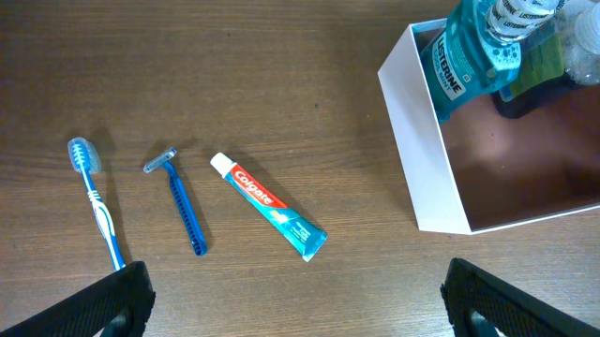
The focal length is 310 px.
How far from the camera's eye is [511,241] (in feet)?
1.104

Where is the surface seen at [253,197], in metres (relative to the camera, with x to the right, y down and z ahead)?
(-0.048, 0.028, 0.310)

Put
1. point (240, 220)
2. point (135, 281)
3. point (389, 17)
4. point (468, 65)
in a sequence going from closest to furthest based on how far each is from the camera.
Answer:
point (135, 281) < point (468, 65) < point (240, 220) < point (389, 17)

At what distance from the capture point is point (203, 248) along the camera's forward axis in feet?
1.016

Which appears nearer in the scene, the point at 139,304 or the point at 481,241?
the point at 139,304

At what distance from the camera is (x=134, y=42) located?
0.351 m

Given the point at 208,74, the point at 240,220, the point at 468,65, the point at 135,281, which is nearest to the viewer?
the point at 135,281

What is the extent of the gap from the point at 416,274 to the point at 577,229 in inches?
7.70

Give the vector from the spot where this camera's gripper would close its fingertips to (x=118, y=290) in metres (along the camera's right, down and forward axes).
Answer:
(-0.046, -0.002, -0.017)

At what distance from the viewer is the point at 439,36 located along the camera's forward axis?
0.906 ft

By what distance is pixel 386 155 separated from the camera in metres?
0.345

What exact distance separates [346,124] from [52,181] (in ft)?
1.061

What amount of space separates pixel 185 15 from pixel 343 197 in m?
0.284

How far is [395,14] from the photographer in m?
0.375

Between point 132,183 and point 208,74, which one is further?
point 208,74

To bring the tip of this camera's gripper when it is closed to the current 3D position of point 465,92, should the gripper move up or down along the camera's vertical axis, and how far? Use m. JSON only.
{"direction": "up", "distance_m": 0.099}

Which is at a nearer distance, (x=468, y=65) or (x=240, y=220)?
(x=468, y=65)

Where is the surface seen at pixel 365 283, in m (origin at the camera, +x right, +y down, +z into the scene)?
(0.068, 0.121, 0.321)

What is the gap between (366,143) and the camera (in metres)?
0.346

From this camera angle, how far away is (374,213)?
1.094ft

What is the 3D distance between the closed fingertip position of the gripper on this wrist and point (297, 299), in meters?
0.242

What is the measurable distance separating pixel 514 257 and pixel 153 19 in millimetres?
495

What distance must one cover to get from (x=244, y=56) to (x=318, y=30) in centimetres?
9.5

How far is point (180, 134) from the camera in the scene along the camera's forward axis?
336 mm

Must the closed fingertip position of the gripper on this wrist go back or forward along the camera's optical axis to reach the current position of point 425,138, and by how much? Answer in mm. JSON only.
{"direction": "forward", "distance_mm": 181}

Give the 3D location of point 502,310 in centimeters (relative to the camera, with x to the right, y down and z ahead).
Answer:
(4.6, 3.3, 6.9)

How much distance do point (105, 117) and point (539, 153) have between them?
1.634 ft
